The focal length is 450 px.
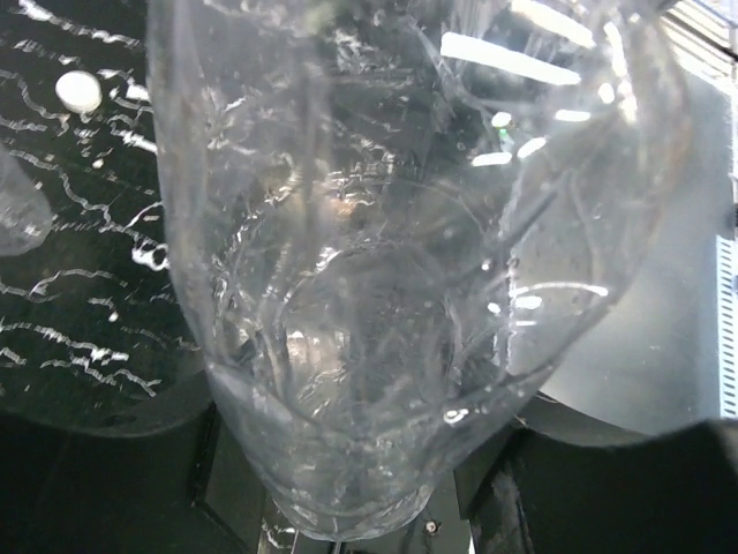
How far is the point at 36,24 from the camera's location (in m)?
0.40

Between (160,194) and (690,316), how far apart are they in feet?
2.18

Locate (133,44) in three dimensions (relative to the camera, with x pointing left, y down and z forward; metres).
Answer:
(0.228, -0.227, 0.426)

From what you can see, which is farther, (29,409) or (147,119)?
(147,119)

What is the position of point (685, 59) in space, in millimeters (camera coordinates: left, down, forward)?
(-504, -355, 712)

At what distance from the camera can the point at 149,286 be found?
38.1 centimetres

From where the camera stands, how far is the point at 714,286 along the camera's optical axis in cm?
63.0

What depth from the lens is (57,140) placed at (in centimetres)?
38.3

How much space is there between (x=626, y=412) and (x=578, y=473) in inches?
22.34

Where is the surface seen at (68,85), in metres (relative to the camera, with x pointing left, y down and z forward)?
(0.269, -0.174, 0.396)

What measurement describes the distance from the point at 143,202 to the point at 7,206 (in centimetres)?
9.6

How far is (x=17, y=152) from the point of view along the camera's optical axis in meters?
0.37

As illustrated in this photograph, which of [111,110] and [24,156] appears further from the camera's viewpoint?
[111,110]

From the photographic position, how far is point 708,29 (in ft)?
2.41

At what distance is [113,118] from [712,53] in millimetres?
894

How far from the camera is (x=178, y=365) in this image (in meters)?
0.37

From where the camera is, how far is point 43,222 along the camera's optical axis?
1.179ft

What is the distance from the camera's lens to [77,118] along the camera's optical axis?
393 mm

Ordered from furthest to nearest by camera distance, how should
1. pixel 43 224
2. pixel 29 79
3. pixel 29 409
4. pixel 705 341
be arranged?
pixel 705 341
pixel 29 79
pixel 43 224
pixel 29 409

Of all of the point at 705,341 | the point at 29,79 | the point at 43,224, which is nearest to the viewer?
the point at 43,224

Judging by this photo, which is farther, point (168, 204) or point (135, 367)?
point (168, 204)

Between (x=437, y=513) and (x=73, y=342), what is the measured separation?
0.35 m

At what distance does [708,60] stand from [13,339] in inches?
39.56
